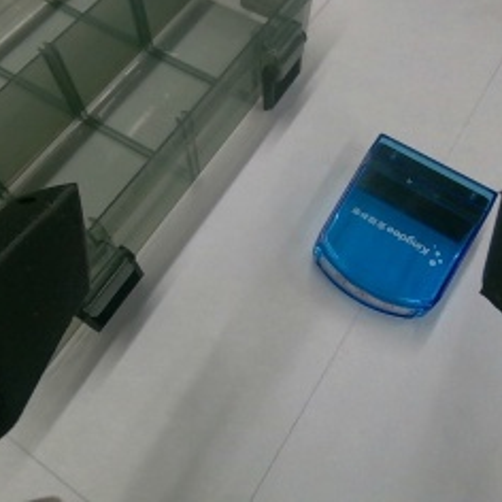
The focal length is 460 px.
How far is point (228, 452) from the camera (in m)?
0.154
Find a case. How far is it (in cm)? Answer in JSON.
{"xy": [403, 228], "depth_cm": 16.7}
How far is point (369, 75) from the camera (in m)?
0.223
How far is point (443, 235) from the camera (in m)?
0.167
